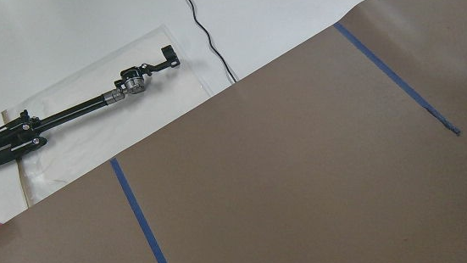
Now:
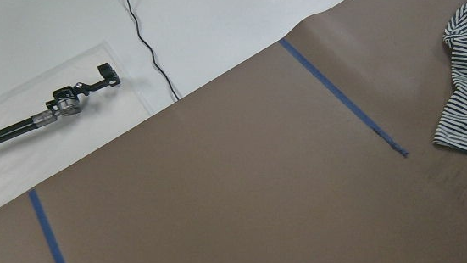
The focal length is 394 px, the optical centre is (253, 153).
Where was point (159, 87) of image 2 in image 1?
[216, 69]
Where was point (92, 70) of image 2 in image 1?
[154, 52]
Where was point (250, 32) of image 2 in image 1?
[302, 16]
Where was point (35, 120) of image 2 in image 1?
[106, 98]
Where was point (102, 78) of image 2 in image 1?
[164, 59]
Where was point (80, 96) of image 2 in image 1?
[144, 76]
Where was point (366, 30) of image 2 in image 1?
[420, 14]
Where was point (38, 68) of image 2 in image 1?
[103, 50]
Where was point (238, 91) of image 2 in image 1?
[297, 72]
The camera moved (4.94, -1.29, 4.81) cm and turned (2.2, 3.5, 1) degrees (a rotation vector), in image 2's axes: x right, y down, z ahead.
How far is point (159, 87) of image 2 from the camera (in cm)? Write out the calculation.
In image 1: (216, 69)
Lens distortion: small
Corrected for the turn = (216, 69) rotated by (-2.2, -3.5, -1) degrees = (191, 85)
Parallax in x = 191 - 159 = 32 px
Pixels from centre = 191 - 253 = -62 px
Depth = (focal length · move right - pixels from centre · move ahead) / parallax = (394 · 4.94 - (-62) · 4.81) / 32 = (1946.36 - (-298.22)) / 32 = 2244.58 / 32 = 70.1 cm
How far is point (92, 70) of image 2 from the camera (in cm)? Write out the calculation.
In image 1: (154, 52)
Lens distortion: small
Corrected for the turn = (154, 52) rotated by (-2.2, -3.5, -1) degrees = (127, 68)
Parallax in x = 127 - 92 = 35 px
Pixels from centre = 127 - 253 = -126 px
Depth = (focal length · move right - pixels from centre · move ahead) / parallax = (394 · 4.94 - (-126) · 4.81) / 35 = (1946.36 - (-606.06)) / 35 = 2552.42 / 35 = 72.9 cm
